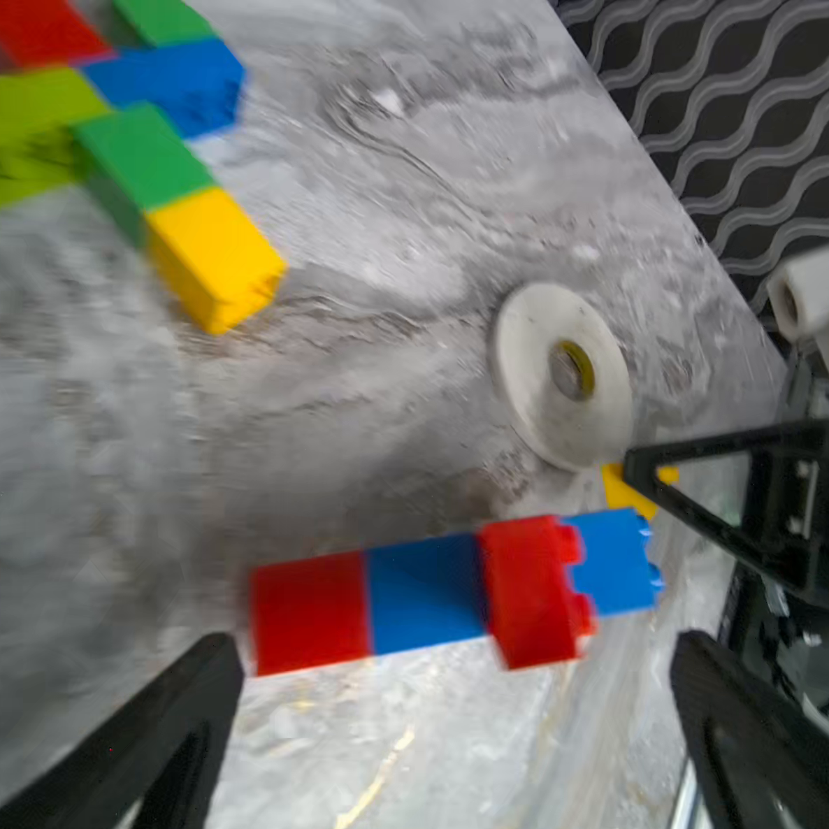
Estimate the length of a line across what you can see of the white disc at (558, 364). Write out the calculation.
True size ≈ 11.7 cm
Edge pixels: (534, 284), (590, 467)
Apparent size = √((590 - 534)² + (467 - 284)²) = 191 px
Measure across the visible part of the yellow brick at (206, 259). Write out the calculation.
True size ≈ 4.1 cm
Edge pixels: (168, 286), (254, 225)
Apparent size = √((254 - 168)² + (286 - 225)²) = 105 px
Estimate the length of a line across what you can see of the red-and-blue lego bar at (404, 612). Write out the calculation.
True size ≈ 13.5 cm
Edge pixels: (253, 638), (656, 570)
Apparent size = √((656 - 253)² + (638 - 570)²) = 409 px
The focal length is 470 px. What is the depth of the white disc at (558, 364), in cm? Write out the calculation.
Depth = focal length · true size / apparent size = 470 · 11.7 / 191 = 28.8 cm
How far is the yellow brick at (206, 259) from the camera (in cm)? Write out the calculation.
Depth = focal length · true size / apparent size = 470 · 4.1 / 105 = 18.4 cm
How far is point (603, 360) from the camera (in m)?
0.326
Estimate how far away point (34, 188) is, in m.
0.178
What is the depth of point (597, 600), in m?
0.154
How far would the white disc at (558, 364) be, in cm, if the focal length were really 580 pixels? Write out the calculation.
Depth = focal length · true size / apparent size = 580 · 11.7 / 191 = 35.5 cm
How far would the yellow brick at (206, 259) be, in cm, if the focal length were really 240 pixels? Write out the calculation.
Depth = focal length · true size / apparent size = 240 · 4.1 / 105 = 9.4 cm
